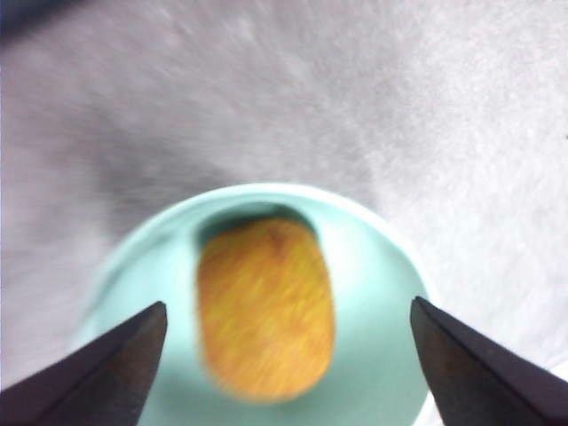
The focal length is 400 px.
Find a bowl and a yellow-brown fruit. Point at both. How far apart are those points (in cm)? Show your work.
Bowl: pixel (382, 356), depth: about 19.5 cm
Yellow-brown fruit: pixel (267, 306), depth: about 14.3 cm
Gap in the image plane: about 6.3 cm
Depth gap = 19.5 - 14.3 = 5.2 cm
Distance = sqrt(gap in the image plane^2 + depth gap^2) = sqrt(6.3^2 + 5.2^2) = 8.2 cm
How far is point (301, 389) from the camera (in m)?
0.155
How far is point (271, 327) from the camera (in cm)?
14.4
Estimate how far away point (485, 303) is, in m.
0.201
